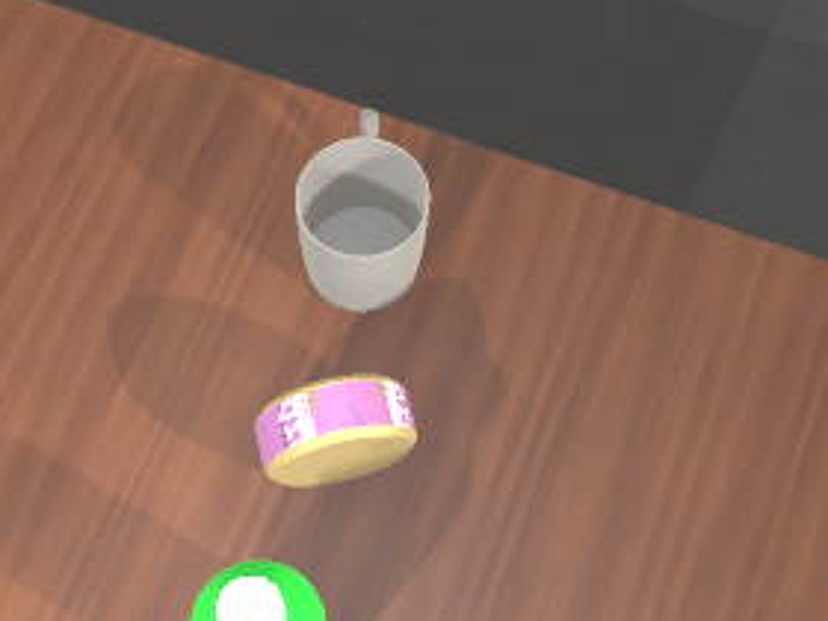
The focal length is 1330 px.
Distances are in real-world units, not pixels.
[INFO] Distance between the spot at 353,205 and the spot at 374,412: 17.2 centimeters
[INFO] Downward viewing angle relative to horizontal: 67 deg
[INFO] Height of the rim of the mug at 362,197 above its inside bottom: 7.5 centimeters
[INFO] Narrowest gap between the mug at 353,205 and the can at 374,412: 6.1 centimeters
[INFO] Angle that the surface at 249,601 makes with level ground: 0 deg
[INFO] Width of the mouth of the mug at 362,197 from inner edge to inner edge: 7.1 centimeters
